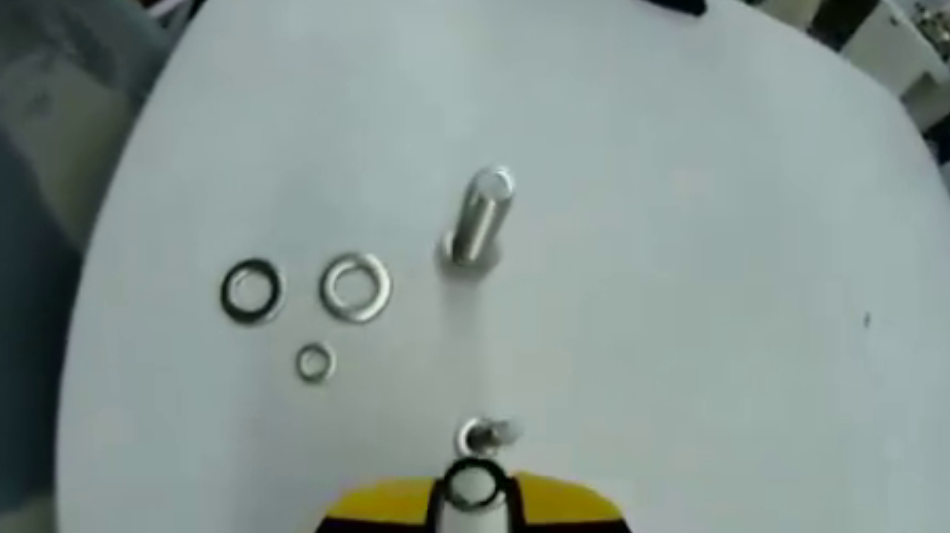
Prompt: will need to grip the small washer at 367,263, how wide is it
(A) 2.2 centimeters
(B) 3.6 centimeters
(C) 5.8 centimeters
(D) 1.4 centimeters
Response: B

